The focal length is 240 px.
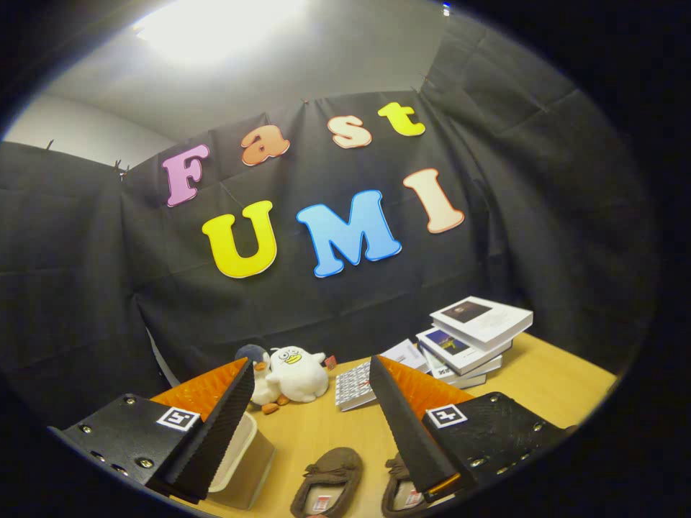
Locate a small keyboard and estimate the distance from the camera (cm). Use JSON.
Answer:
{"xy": [355, 386], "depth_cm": 49.8}

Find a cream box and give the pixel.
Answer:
[245,460]

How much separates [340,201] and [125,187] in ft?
3.838

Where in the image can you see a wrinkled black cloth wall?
[61,273]

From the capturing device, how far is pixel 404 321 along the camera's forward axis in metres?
0.885

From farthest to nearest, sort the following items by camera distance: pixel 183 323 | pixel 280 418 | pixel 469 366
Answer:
1. pixel 183 323
2. pixel 280 418
3. pixel 469 366

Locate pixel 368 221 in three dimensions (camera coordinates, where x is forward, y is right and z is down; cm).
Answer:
(90.4, 9.0, -16.4)

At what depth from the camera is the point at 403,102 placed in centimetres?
93.2

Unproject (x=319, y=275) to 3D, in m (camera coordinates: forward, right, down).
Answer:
(0.886, -0.096, 0.073)

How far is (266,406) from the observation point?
0.483 m

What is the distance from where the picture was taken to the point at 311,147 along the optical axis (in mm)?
920

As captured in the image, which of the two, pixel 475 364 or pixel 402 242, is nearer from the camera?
pixel 475 364

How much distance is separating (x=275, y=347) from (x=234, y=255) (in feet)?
1.512

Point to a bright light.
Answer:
(219,24)

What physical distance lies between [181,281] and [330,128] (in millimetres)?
1032

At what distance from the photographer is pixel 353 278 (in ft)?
2.925

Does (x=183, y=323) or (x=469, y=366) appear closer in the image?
(x=469, y=366)

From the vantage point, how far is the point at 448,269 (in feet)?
2.923

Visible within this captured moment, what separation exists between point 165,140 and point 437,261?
3.277m

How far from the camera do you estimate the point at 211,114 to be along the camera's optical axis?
1.946 meters

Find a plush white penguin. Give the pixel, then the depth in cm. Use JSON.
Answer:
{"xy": [296, 374], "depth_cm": 52.9}

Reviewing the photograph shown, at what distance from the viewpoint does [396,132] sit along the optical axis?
0.925 m
